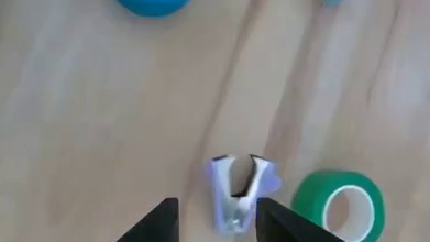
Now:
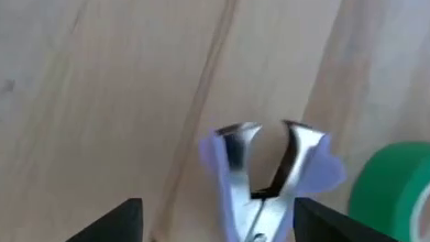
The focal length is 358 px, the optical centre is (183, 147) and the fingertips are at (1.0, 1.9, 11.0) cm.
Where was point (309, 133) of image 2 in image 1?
[263, 162]
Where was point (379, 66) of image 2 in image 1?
[308, 127]
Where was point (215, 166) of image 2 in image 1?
[211, 178]
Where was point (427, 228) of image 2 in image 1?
[332, 218]
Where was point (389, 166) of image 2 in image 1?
[312, 182]
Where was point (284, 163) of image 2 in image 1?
[250, 178]
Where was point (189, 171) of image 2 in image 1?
[197, 180]
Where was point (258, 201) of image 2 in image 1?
[235, 198]
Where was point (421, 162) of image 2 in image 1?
[329, 180]
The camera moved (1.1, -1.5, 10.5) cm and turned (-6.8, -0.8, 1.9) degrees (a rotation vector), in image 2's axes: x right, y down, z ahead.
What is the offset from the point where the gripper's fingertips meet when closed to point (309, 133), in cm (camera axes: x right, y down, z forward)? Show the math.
In image 1: (263, 162)
Lens distortion: small
Corrected for the turn = (263, 162) rotated by (6.8, 0.8, -1.9) degrees = (268, 117)
Disparity in x = 268 - 309 = -41 px
Pixels from centre = 268 - 183 = 85 px
Depth = (focal length * move right - pixels from centre * move ahead) / disparity = (358 * 1.1 - 85 * 10.5) / (-41) = (393.8 - 892.5) / (-41) = -498.7 / (-41) = 12.2 cm
Right of the camera = (x - centre x) * depth / focal length = (309 - 183) * 12.2 / 358 = 4.3 cm
Down from the camera = (y - centre y) * depth / focal length = (133 - 147) * 12.2 / 358 = -0.5 cm
Offset = (right, down, depth) - fingertips = (4.3, -0.5, 12.2) - (1.0, 1.9, 11.0) = (3.3, -2.4, 1.2) cm
Between the fingers? no
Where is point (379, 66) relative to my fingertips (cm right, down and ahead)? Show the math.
In image 1: (308, 127)
Lens distortion: small
Corrected for the turn = (308, 127) rotated by (6.8, 0.8, -1.9) degrees = (314, 79)
Disparity in x = 314 - 379 = -65 px
Pixels from centre = 314 - 183 = 131 px
Depth = (focal length * move right - pixels from centre * move ahead) / disparity = (358 * 1.1 - 131 * 10.5) / (-65) = (393.8 - 1375.5) / (-65) = -981.7 / (-65) = 15.1 cm
Right of the camera ~ 8.4 cm
Down from the camera ~ -3.5 cm
Offset = (right, down, depth) - fingertips = (8.4, -3.5, 15.1) - (1.0, 1.9, 11.0) = (7.4, -5.4, 4.1) cm
Between the fingers? no
